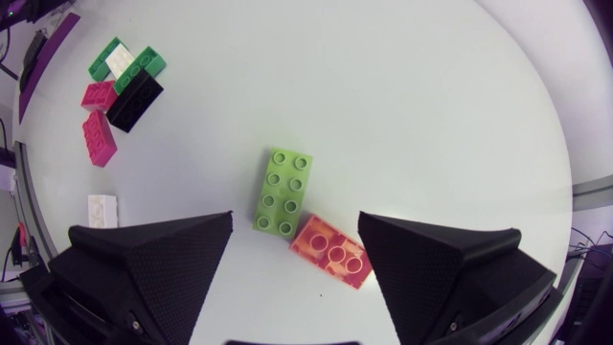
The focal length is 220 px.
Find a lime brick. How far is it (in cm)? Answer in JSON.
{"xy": [283, 192], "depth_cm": 15.4}
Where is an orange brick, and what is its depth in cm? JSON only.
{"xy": [333, 250], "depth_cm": 14.7}
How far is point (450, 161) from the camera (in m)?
0.183
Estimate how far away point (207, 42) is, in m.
0.203
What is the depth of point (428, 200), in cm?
17.5
